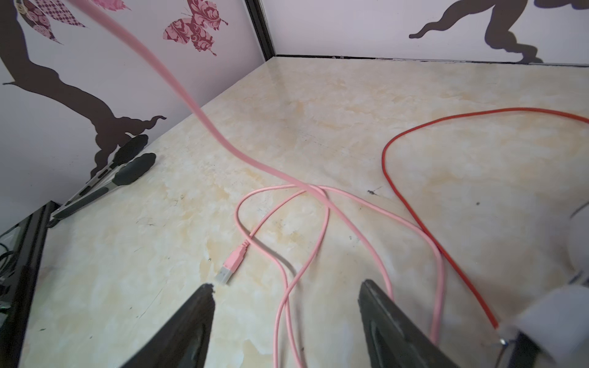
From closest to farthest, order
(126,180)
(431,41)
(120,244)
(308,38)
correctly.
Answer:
1. (120,244)
2. (431,41)
3. (126,180)
4. (308,38)

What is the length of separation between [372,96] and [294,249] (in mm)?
285

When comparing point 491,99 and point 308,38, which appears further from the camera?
point 308,38

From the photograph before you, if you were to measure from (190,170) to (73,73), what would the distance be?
36.6 centimetres

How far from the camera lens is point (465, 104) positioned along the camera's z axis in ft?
0.919

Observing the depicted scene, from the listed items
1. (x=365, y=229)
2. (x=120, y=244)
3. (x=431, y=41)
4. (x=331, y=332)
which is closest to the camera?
(x=331, y=332)

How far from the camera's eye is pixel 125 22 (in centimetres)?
48.7

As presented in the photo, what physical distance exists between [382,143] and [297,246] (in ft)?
0.574

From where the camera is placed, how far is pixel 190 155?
434 mm

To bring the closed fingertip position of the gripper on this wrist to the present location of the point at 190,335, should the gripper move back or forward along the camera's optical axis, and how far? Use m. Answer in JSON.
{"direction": "back", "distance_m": 0.019}

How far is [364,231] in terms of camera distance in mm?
213

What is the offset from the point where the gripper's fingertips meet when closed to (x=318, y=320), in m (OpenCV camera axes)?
(0.029, 0.066, 0.082)

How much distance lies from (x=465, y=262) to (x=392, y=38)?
0.437m

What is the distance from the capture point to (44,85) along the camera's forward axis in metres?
0.443

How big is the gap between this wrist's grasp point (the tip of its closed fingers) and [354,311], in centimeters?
11.3

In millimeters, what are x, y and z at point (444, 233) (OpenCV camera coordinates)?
(145, 50, 188)

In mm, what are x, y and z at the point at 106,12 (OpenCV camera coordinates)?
(-403, -341, 464)

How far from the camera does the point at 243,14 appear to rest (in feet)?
2.115

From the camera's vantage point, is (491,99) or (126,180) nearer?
(491,99)

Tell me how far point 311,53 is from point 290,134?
0.371 meters

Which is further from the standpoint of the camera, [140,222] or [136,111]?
[136,111]

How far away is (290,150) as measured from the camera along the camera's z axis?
337 mm

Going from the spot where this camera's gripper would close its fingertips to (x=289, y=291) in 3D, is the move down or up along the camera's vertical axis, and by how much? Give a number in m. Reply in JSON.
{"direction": "down", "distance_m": 0.054}

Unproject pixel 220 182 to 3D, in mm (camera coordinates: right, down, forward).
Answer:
(-109, 12, 343)

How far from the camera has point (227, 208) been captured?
29.8cm

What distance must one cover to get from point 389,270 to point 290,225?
11.0 cm

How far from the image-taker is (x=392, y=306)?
0.073 meters
